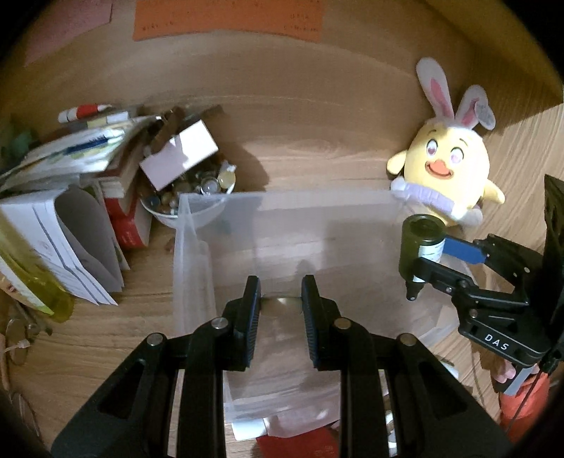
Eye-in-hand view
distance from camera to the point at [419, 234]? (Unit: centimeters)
I'd say 14.9 cm.
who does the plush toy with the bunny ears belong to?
i can't tell who owns it from a photo.
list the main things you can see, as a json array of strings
["clear plastic bin", "yellow plush toy with bunny ears", "stack of books and papers", "bowl of small items", "dark green object held in a black gripper", "bottle of yellow liquid"]
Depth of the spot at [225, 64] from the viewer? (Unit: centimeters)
Around 18.2 cm.
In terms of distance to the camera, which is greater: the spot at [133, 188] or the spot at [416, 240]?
The spot at [133, 188] is more distant.
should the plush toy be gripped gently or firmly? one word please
gently
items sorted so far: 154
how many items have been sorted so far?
154 items have been sorted so far.
